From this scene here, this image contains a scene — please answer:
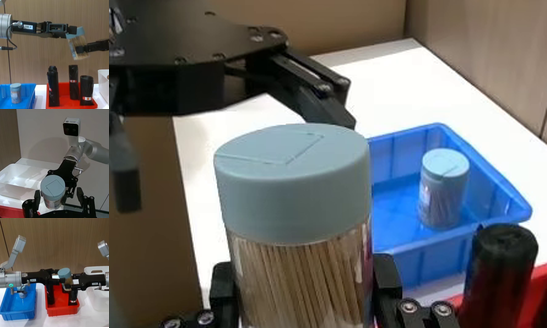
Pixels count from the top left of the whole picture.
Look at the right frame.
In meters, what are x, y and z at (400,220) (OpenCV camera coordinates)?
(0.085, 0.067, 0.587)

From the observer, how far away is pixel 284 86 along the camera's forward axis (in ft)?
0.70

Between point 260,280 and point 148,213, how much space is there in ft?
3.03

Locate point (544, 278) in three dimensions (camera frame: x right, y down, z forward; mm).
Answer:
(188, 99, 444)

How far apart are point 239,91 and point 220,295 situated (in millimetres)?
101

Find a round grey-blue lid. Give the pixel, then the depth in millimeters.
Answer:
(292,163), 136 millimeters

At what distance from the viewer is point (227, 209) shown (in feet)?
0.46

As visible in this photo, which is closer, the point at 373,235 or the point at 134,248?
the point at 373,235

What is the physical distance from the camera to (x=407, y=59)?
0.92m

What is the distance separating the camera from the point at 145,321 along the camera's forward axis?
118.2 cm

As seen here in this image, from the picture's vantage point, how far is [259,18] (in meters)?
0.87

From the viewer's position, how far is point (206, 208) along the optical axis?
60.8 centimetres

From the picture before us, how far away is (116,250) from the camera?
40.11 inches

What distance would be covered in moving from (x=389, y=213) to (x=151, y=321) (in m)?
0.85

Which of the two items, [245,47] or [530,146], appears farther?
[530,146]

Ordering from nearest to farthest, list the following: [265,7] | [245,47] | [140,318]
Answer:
1. [245,47]
2. [265,7]
3. [140,318]

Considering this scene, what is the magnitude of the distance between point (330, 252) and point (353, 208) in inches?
0.55

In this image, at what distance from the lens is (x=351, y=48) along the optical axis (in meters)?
0.97
